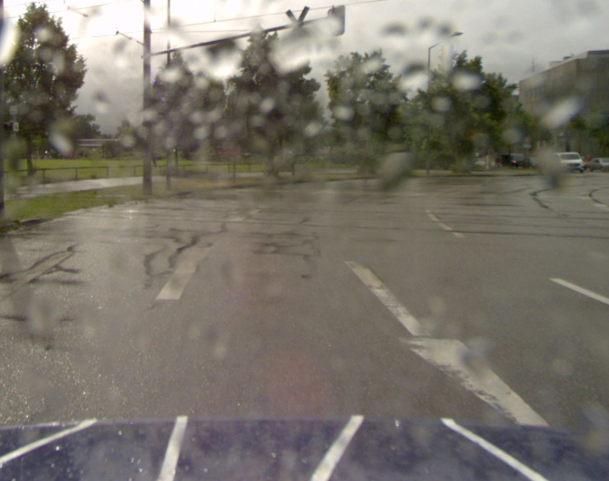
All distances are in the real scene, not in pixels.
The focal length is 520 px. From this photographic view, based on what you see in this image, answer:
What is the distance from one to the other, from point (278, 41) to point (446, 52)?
60.8 ft

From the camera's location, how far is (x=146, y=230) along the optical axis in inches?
425

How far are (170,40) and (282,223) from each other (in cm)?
1178

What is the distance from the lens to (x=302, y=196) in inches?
810

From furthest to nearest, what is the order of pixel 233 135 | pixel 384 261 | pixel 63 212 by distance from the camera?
1. pixel 233 135
2. pixel 63 212
3. pixel 384 261

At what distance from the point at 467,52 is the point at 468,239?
36.6m

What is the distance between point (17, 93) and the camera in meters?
22.9

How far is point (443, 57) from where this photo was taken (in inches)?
1725

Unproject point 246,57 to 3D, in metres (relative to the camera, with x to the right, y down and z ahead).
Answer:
(-3.47, -11.06, 30.47)

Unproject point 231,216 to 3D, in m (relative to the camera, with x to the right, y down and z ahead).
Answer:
(-1.93, -0.62, 13.39)

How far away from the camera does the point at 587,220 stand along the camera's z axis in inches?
558

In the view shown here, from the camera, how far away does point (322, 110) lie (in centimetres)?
4502

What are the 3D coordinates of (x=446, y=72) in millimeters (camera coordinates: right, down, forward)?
(11170, -13780, 44325)

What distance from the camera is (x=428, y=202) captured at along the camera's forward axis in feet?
60.4

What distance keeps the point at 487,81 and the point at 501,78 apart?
2481mm

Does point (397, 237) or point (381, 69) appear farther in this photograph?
point (381, 69)

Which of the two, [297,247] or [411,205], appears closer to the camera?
[297,247]

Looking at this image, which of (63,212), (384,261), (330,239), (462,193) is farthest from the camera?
(462,193)

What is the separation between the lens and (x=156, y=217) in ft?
43.2

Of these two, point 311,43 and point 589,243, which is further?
point 311,43

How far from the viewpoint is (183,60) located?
35282 millimetres

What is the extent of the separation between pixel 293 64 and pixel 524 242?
69.8ft

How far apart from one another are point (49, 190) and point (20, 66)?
757cm
